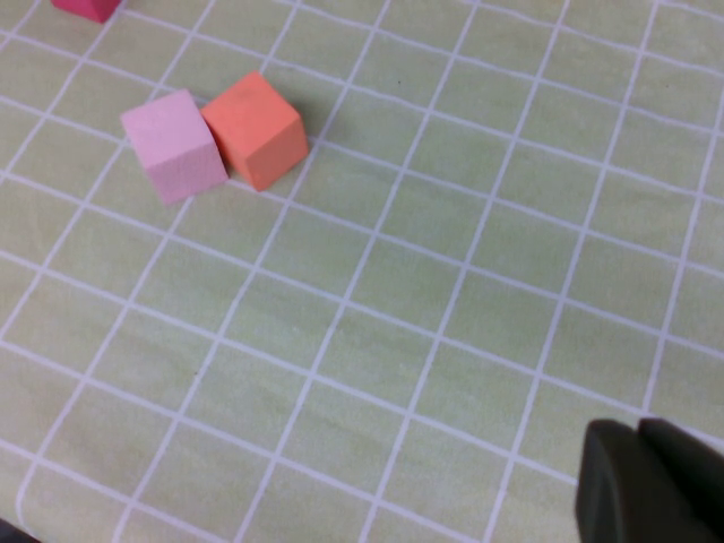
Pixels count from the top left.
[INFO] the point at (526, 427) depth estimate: 30.5 cm
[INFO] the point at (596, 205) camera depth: 34.8 cm
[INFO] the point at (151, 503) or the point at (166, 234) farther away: The point at (166, 234)
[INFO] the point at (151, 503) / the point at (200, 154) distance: 15.9 cm
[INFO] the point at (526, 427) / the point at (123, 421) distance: 17.9 cm
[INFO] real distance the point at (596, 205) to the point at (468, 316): 9.0 cm
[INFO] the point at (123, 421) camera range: 30.8 cm
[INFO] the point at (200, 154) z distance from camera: 32.7 cm
